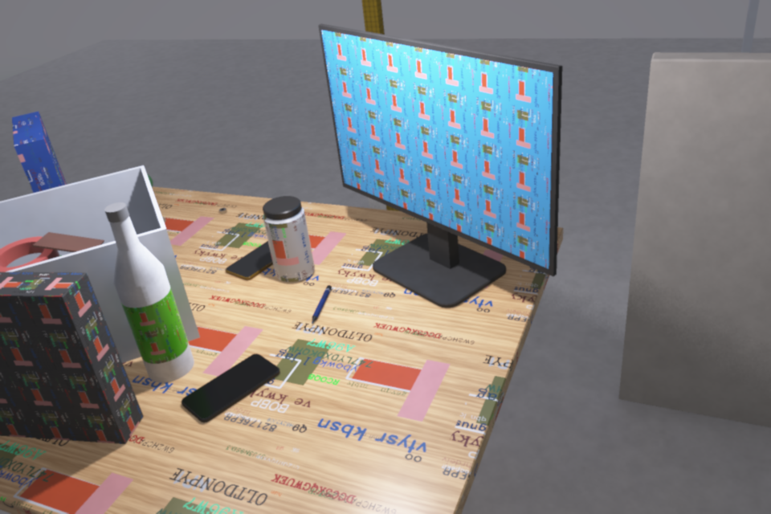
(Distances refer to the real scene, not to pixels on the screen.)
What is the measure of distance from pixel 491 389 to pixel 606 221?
2.00 meters

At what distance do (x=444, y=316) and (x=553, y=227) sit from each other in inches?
10.23

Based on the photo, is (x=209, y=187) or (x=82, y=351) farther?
(x=209, y=187)

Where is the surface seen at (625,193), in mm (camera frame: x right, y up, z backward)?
(1057, 281, -3026)

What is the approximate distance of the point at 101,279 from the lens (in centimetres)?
108.6

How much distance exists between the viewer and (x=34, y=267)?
1.03 metres

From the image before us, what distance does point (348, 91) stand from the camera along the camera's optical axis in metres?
1.28

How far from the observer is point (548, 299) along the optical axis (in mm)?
2418

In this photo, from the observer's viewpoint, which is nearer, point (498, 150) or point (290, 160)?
point (498, 150)

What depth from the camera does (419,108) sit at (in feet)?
3.76

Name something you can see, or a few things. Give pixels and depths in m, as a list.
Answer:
- phone (251, 263): 1.387 m
- tile (67, 242): 1.182 m

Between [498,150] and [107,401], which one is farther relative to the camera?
[498,150]

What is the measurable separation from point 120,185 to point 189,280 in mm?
225

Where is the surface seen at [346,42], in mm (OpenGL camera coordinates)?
(-69, 382, -1223)

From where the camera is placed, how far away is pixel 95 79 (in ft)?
18.49

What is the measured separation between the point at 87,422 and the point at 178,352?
170 mm

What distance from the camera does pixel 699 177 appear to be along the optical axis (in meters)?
1.55

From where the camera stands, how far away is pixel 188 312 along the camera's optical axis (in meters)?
1.18
